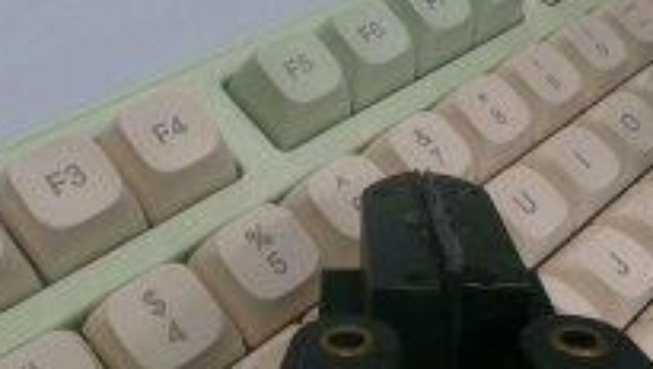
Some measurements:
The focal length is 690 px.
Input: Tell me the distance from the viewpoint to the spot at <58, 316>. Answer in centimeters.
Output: The spot at <58, 316> appears at a camera distance of 10.3 centimeters.
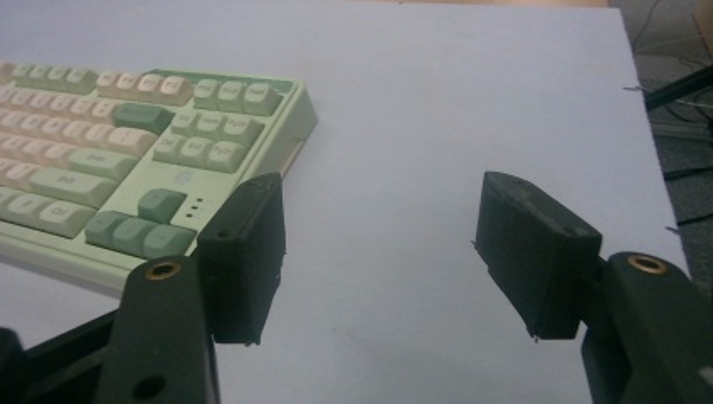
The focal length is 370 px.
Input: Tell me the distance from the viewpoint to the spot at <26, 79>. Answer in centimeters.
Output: The spot at <26, 79> appears at a camera distance of 27.4 centimeters.
